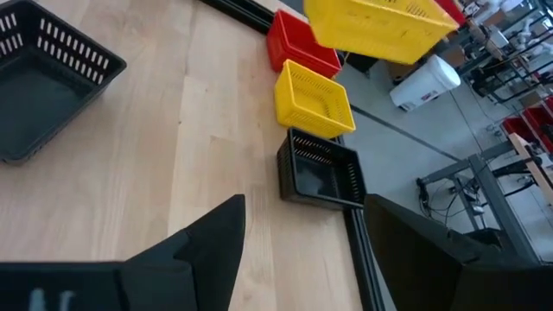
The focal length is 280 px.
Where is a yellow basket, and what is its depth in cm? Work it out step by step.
Location: (302, 90)
Opposite edges: (275, 87), (352, 119)
Span in pixels = √((352 - 275)² + (119 - 87)²) = 83 px
True span ≈ 16.1 cm
Depth = focal length × true span / span in pixels = 280 × 16.1 / 83 = 54.3 cm
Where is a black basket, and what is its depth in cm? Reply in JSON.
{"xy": [321, 181], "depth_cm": 49.2}
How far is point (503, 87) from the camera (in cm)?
501.7
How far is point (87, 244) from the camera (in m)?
0.26
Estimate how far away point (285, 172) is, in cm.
41.5
